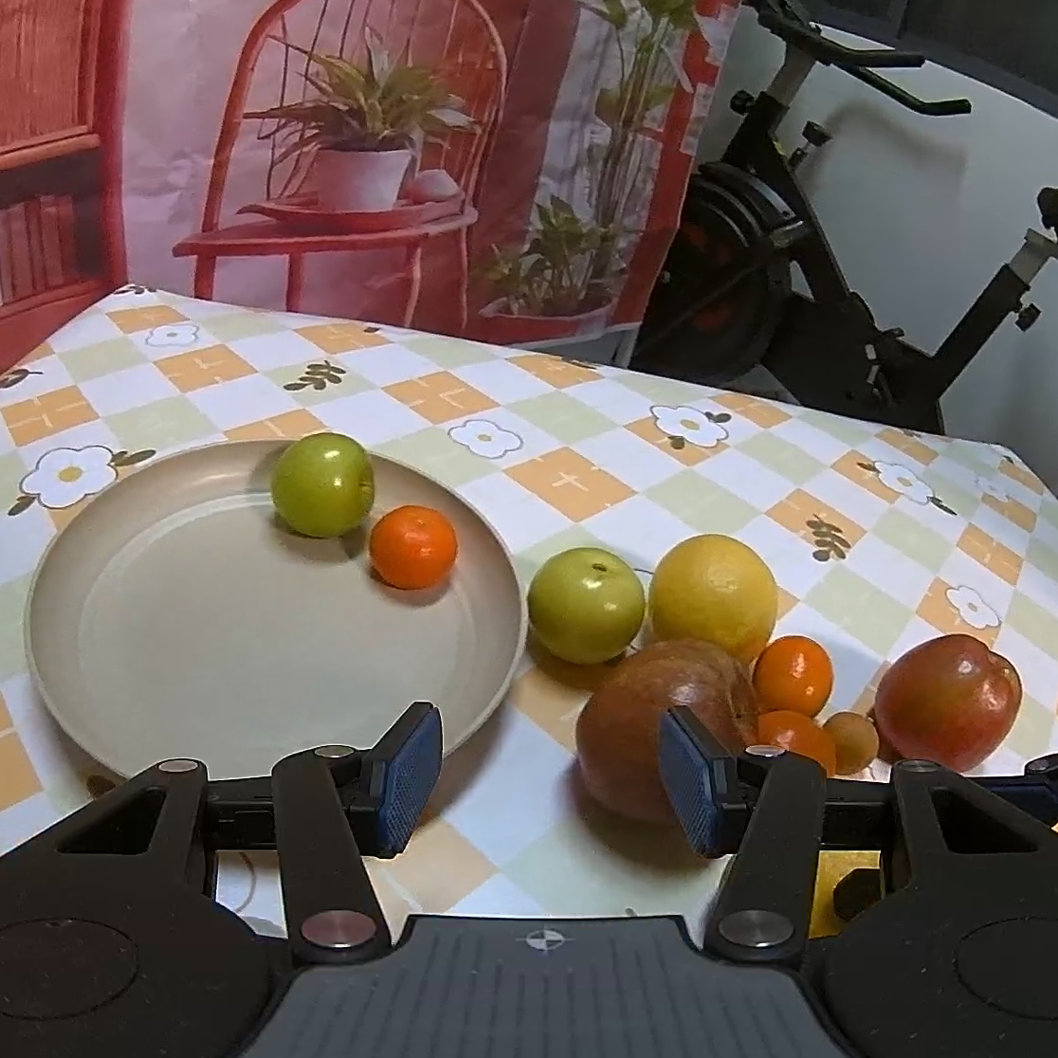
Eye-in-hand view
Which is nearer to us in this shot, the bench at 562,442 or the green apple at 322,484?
the green apple
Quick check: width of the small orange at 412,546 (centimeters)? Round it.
4 cm
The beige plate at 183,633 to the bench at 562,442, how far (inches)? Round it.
10 in
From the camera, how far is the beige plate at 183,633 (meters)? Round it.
0.25 m
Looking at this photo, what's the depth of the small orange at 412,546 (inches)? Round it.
11 in
